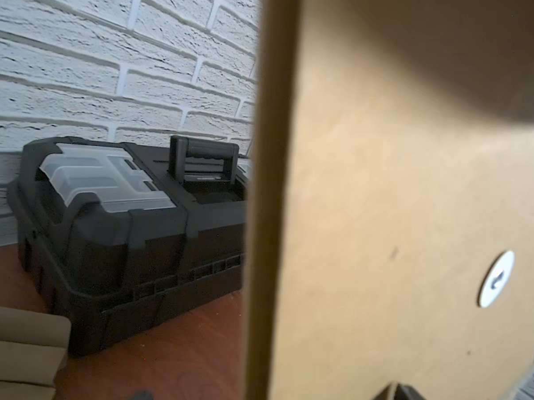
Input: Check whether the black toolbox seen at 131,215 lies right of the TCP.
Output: no
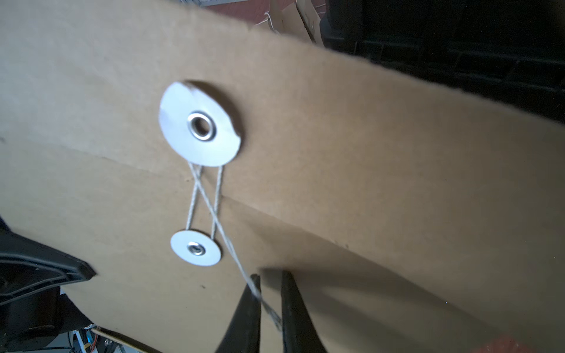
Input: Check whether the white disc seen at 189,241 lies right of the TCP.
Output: no
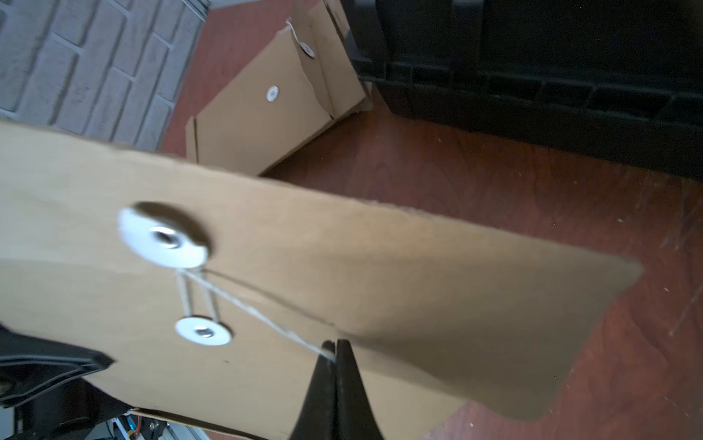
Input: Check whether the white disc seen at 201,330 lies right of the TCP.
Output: no
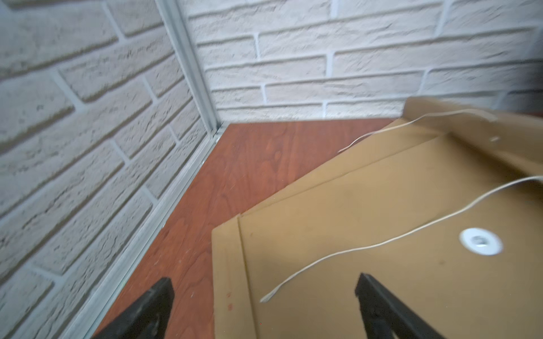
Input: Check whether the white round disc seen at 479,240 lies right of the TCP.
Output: yes
